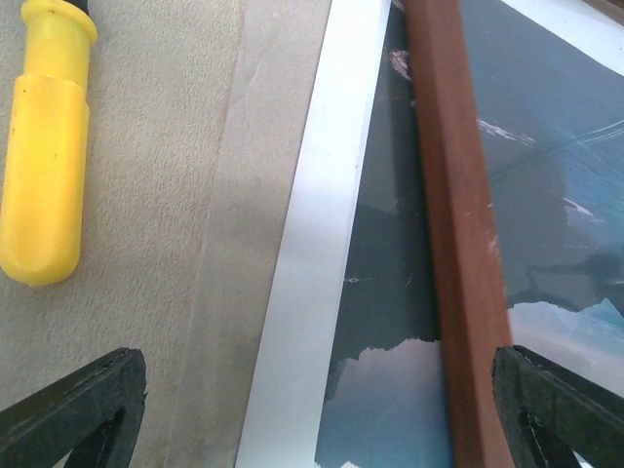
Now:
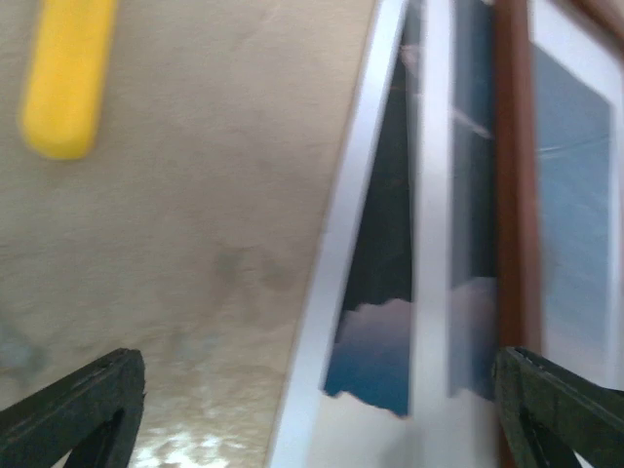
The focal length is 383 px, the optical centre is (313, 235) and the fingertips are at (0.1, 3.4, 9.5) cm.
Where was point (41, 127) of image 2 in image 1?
[19, 253]
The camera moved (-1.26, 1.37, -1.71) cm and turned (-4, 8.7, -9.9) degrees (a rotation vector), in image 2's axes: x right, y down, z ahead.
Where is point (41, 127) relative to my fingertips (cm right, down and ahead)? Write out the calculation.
In image 1: (19, 253)
Lens distortion: small
With the camera's turn undone = (19, 253) rotated by (4, -8.7, 9.9) degrees = (-84, 163)
Disparity in x = -84 − 41 = -125 px
Pixels from centre = -84 − 313 = -397 px
Depth = (focal length × move right − pixels from centre × move ahead) / disparity = (383 × (-1.26) − (-397) × (-1.71)) / (-125) = (-482.58 − 678.87) / (-125) = -1161.45 / (-125) = 9.3 cm
Right of the camera = (x − centre x) × depth / focal length = (41 − 313) × 9.3 / 383 = -6.6 cm
Down from the camera = (y − centre y) × depth / focal length = (127 − 235) × 9.3 / 383 = -2.6 cm
From the fingertips = (right, down, depth) − fingertips = (-6.6, -2.6, 9.3) − (0.1, 3.4, 9.5) = (-6.7, -6.0, -0.2) cm
Between the fingers? no
